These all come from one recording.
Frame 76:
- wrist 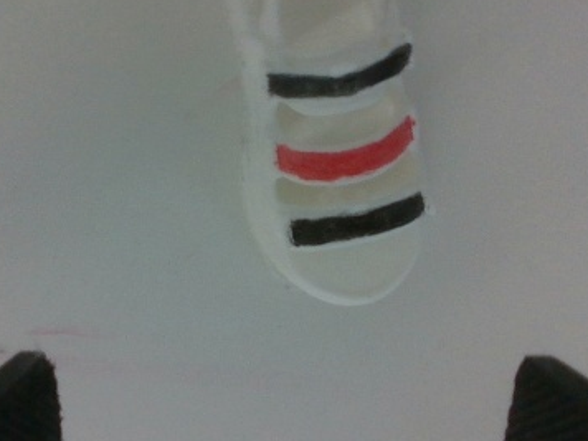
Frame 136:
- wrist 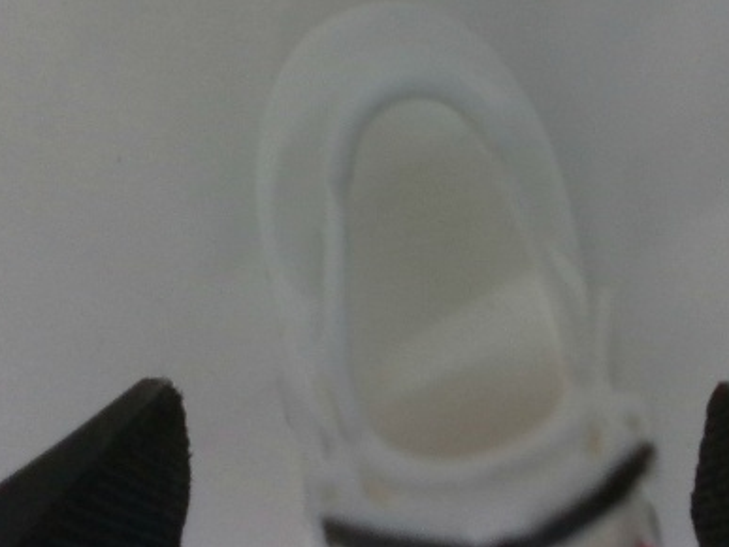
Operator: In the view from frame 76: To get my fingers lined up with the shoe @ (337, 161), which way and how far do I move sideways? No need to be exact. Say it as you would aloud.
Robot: Right by two centimetres
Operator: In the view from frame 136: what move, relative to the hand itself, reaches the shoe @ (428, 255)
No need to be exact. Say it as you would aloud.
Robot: Left by zero centimetres; up by one centimetre; forward by four centimetres
